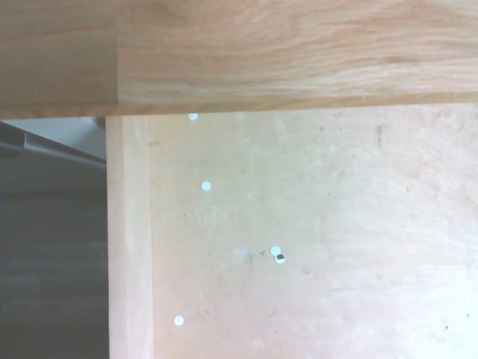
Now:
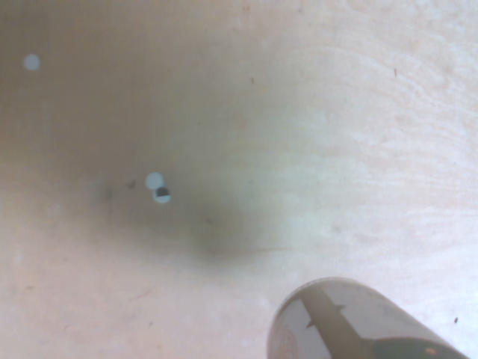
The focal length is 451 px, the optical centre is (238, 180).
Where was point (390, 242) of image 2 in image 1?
[408, 284]
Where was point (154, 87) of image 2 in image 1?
[276, 199]
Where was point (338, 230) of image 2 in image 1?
[379, 278]
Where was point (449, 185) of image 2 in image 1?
[440, 252]
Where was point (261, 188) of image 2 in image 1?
[335, 254]
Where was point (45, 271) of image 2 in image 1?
[216, 302]
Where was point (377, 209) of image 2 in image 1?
[400, 265]
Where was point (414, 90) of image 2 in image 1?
[418, 199]
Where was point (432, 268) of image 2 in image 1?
[432, 298]
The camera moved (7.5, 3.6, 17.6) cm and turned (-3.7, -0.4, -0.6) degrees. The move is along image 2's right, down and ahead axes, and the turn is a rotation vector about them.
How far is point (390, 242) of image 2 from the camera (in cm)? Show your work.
Match in image 1: (408, 284)
Lens distortion: small
Corrected for the turn = (408, 284) rotated by (3.7, 0.4, 0.6) degrees = (408, 256)
Parallax in x = 408 − 390 = 18 px
Pixels from centre = 408 − 238 = 170 px
Depth = (focal length × move right − pixels from centre × move ahead) / parallax = (451 × 7.5 − 170 × 17.6) / 18 = (3382.5 − 2992) / 18 = 390.5 / 18 = 21.7 cm
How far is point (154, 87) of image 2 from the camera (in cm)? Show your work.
Match in image 1: (276, 199)
Lens distortion: small
Corrected for the turn = (276, 199) rotated by (3.7, 0.4, 0.6) degrees = (279, 170)
Parallax in x = 279 − 154 = 125 px
Pixels from centre = 279 − 238 = 41 px
Depth = (focal length × move right − pixels from centre × move ahead) / parallax = (451 × 7.5 − 41 × 17.6) / 125 = (3382.5 − 721.6) / 125 = 2660.9 / 125 = 21.3 cm
